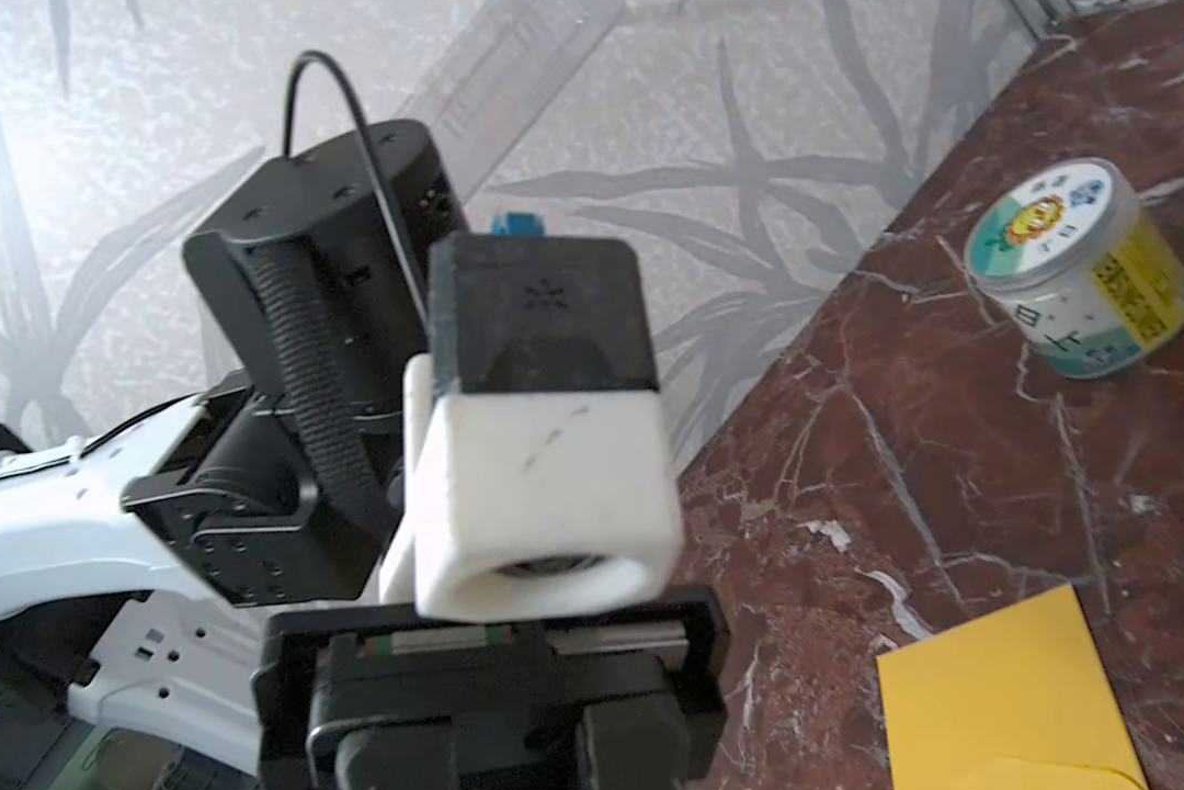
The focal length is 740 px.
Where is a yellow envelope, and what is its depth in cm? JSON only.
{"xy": [1005, 732], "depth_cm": 35.1}
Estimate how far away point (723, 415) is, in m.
0.78
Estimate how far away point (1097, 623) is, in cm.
35.0
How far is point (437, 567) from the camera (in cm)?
9.1
